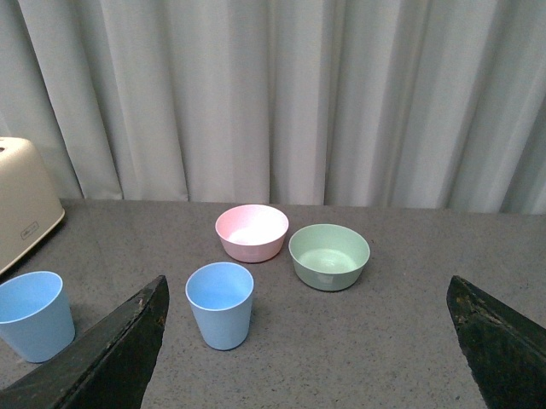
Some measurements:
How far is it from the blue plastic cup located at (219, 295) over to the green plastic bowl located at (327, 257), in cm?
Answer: 20.1 cm
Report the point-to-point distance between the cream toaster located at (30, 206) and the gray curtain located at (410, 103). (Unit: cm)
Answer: 69.0 cm
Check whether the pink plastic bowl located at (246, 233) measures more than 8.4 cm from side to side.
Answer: yes
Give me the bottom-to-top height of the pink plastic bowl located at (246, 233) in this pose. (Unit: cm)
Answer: 4.7 cm
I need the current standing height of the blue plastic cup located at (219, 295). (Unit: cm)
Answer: 7.9 cm
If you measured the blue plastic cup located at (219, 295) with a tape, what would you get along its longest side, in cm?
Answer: 10.0 cm
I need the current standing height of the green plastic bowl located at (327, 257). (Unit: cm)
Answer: 4.7 cm
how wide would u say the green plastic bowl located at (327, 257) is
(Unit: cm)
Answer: 11.4 cm
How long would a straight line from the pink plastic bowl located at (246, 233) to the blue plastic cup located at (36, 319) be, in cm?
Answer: 33.1 cm
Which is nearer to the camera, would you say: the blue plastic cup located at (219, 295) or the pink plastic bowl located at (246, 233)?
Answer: the blue plastic cup
